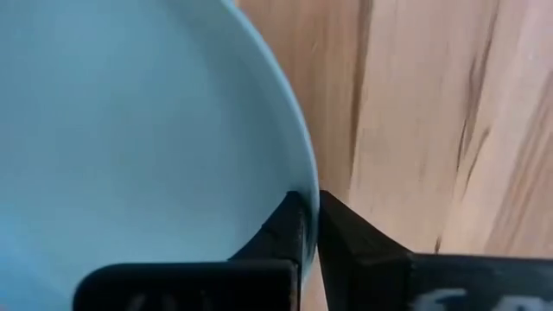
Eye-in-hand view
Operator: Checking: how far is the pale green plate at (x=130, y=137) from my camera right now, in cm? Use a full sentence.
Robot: From the viewpoint of this photo, the pale green plate at (x=130, y=137) is 11.6 cm away.
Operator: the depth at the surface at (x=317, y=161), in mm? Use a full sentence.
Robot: The range from the camera to the surface at (x=317, y=161) is 111 mm.
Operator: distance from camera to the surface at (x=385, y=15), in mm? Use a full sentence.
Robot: The surface at (x=385, y=15) appears at a camera distance of 90 mm.
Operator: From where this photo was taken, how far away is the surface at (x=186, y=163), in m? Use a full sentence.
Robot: The estimated depth of the surface at (x=186, y=163) from the camera is 0.116 m.
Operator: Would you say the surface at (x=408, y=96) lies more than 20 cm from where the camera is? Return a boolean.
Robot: False
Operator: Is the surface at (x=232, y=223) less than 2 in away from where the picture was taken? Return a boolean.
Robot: False
